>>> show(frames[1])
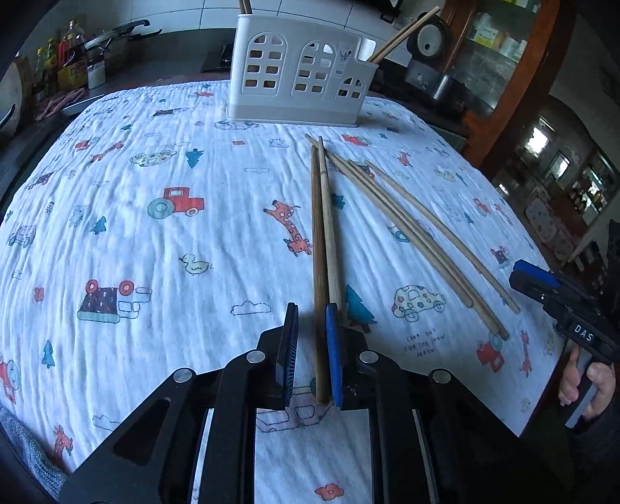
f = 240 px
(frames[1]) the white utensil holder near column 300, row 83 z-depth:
243 mm
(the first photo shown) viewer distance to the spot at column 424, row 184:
267 mm
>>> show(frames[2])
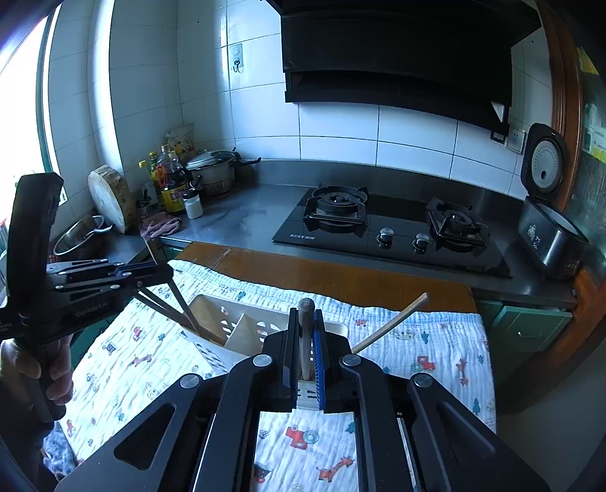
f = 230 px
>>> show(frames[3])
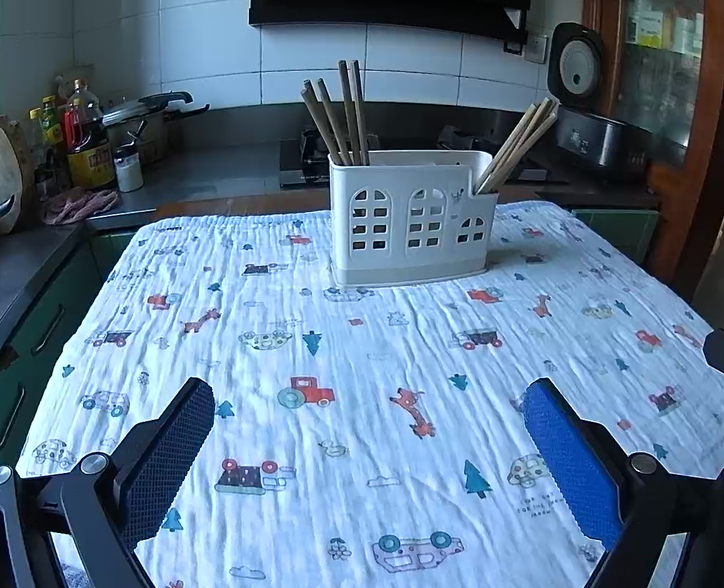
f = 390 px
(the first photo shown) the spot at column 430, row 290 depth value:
167 mm
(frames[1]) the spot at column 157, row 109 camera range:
255 mm
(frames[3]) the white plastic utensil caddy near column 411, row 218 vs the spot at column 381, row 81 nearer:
the white plastic utensil caddy near column 411, row 218
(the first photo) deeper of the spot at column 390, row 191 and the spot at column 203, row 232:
the spot at column 390, row 191
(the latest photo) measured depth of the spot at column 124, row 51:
867 mm
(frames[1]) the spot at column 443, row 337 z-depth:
144 mm
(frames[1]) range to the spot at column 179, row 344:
104 mm
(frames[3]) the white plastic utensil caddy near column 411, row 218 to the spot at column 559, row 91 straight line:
1058 mm
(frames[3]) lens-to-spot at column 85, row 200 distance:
660 mm
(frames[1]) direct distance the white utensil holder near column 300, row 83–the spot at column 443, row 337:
305 mm
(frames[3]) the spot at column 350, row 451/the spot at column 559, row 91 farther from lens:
the spot at column 559, row 91
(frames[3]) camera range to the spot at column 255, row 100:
1073 mm
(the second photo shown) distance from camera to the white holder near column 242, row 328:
278 mm
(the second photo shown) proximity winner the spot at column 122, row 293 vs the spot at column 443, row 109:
the spot at column 122, row 293
